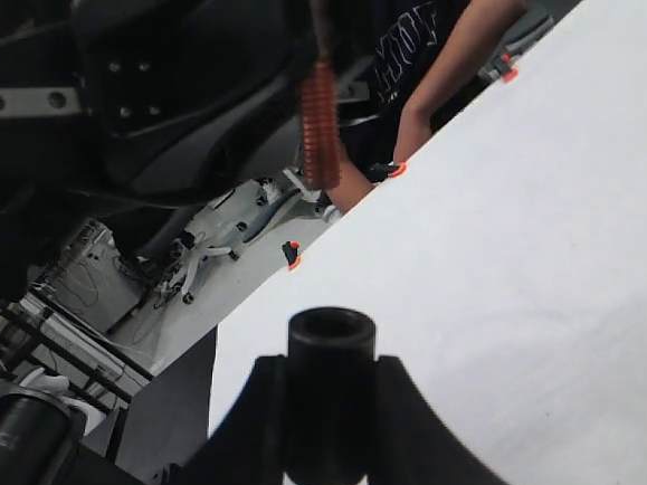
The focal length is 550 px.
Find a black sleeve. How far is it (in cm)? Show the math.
Location: (331, 447)
Endpoints: (284, 398), (374, 402)
Apparent span = √((374 - 284)² + (402 - 398)²) = 90 px
Actual span ≈ 1.7 cm
Depth = focal length × actual span / apparent span = 550 × 1.7 / 90 = 10.4 cm
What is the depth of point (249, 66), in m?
0.111
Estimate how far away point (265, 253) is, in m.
3.189
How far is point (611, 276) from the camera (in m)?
0.331
